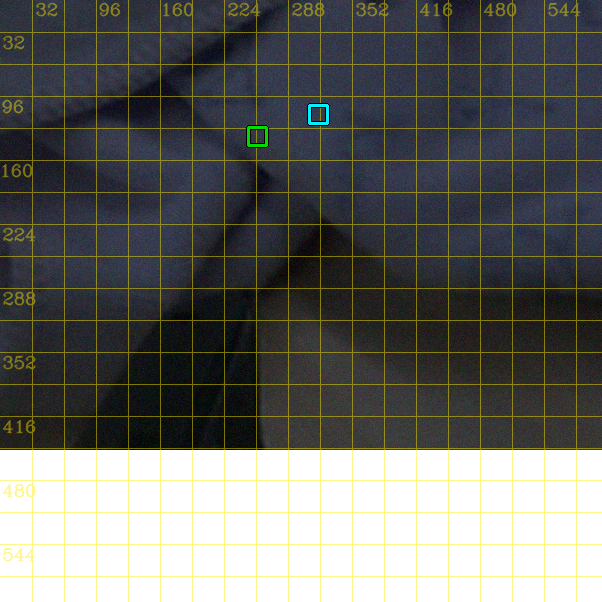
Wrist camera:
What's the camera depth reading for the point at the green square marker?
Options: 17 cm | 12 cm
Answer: 17 cm
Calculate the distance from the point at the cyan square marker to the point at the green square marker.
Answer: 1 cm
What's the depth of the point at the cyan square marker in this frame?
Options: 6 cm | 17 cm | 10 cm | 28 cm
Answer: 17 cm
